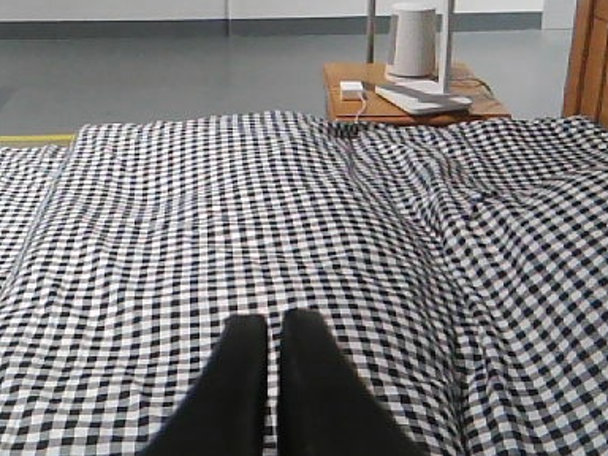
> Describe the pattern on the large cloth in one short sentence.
It has a small black and white checked pattern.
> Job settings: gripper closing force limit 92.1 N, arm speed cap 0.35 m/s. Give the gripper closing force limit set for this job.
92.1 N
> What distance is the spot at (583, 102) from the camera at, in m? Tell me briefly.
Its depth is about 1.599 metres.
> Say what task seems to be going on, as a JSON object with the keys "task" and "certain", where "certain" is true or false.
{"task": "spreading or straightening a cover on a bed", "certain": false}
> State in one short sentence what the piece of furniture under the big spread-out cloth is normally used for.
It looks like a bed, which is normally used for sleeping or resting.
